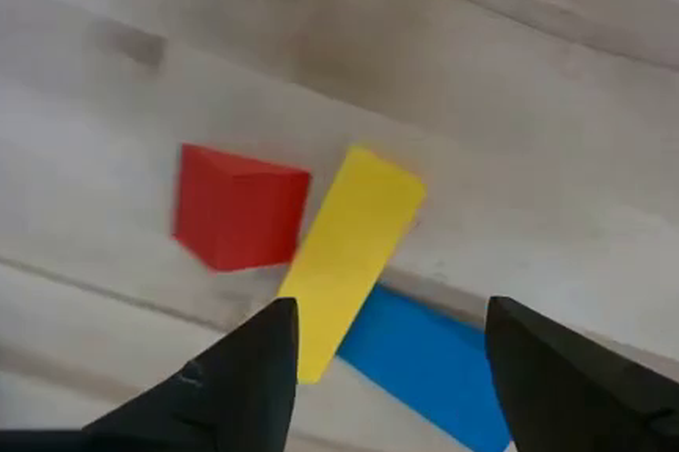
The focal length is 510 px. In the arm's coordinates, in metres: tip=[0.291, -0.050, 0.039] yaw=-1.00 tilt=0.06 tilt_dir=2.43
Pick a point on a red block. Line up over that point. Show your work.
Red block: pixel (236, 206)
Where the gripper would land: (402, 250)
Offset right in the picture ≈ -0.047 m
Offset up in the picture ≈ 0.011 m
Picture right, in the arm's axes = (cos(yaw), sin(yaw)) = (cos(-1.00), sin(-1.00)) = (0.540, -0.841)
Picture up, in the arm's axes = (-sin(yaw), cos(yaw)) = (0.841, 0.540)
Move = offset right * picture right + offset up * picture up = -0.047 * (0.540, -0.841) + 0.011 * (0.841, 0.540) = (-0.016, 0.045) m
Target = tip + move = (0.291, -0.050) + (-0.016, 0.045) = (0.275, -0.005) m
Length of the move = sqrt((-0.016)^2 + 0.045^2) = 0.048 m
Lined up before the move (within 0.02 m)? 0.048 >= 0.02, so no
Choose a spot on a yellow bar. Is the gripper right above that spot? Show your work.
Yellow bar: pixel (346, 261)
Where the gripper would land: (402, 250)
Offset right in the picture ≈ -0.016 m
Offset up in the picture ≈ -0.004 m
Picture right, in the arm's axes = (cos(yaw), sin(yaw)) = (cos(-1.00), sin(-1.00)) = (0.540, -0.841)
Picture up, in the arm's axes = (-sin(yaw), cos(yaw)) = (0.841, 0.540)
Move = offset right * picture right + offset up * picture up = -0.016 * (0.540, -0.841) + (-0.004) * (0.841, 0.540) = (-0.012, 0.011) m
Target = tip + move = (0.291, -0.050) + (-0.012, 0.011) = (0.279, -0.039) m
Length of the move = sqrt((-0.012)^2 + 0.011^2) = 0.016 m
Lined up (within 0.02 m)? 0.016 < 0.02, so yes
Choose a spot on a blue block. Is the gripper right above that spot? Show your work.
Blue block: pixel (429, 368)
Where the gripper would land: (402, 250)
Offset right in the picture ≈ 0.011 m
Offset up in the picture ≈ -0.044 m
Picture right, in the arm's axes = (cos(yaw), sin(yaw)) = (cos(-1.00), sin(-1.00)) = (0.540, -0.841)
Picture up, in the arm's axes = (-sin(yaw), cos(yaw)) = (0.841, 0.540)
Move = offset right * picture right + offset up * picture up = 0.011 * (0.540, -0.841) + (-0.044) * (0.841, 0.540) = (-0.031, -0.033) m
Target = tip + move = (0.291, -0.050) + (-0.031, -0.033) = (0.260, -0.083) m
Length of the move = sqrt((-0.031)^2 + (-0.033)^2) = 0.045 m
Lined up (within 0.02 m)? 0.045 >= 0.02, so no
